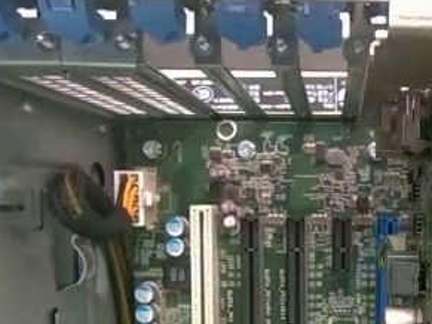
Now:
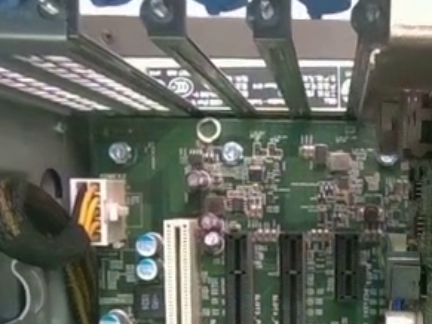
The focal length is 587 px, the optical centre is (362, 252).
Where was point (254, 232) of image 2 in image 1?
[264, 216]
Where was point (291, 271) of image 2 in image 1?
[296, 249]
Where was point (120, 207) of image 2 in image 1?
[153, 195]
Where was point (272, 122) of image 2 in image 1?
[279, 124]
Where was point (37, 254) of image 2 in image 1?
[94, 230]
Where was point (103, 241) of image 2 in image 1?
[140, 223]
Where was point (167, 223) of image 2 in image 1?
[192, 208]
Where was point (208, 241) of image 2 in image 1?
[226, 223]
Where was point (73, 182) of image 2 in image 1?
[116, 173]
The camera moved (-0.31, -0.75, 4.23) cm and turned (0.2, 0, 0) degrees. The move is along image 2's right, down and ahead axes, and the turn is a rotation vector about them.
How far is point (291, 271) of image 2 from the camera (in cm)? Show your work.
Match in image 1: (296, 249)
Lens distortion: small
With the camera's turn undone = (296, 249) rotated by (-0.2, 0, 0) degrees = (296, 251)
Parallax in y = 251 − 271 = -20 px
Pixels from centre = 251 − 252 = -1 px
Depth = (focal length × move down − pixels from centre × move ahead) / parallax = (587 × (-0.75) − (-1) × 4.23) / (-20) = (-440.25 − (-4.23)) / (-20) = -436.02 / (-20) = 21.8 cm
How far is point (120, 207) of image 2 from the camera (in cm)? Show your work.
Match in image 1: (153, 195)
Lens distortion: small
With the camera's turn undone = (153, 195) rotated by (-0.2, 0, 0) degrees = (153, 197)
Parallax in x = 153 − 120 = 33 px
Pixels from centre = 153 − 362 = -209 px
Depth = (focal length × move right − pixels from centre × move ahead) / parallax = (587 × (-0.31) − (-209) × 4.23) / 33 = (-181.97 − (-884.07)) / 33 = 702.1 / 33 = 21.3 cm
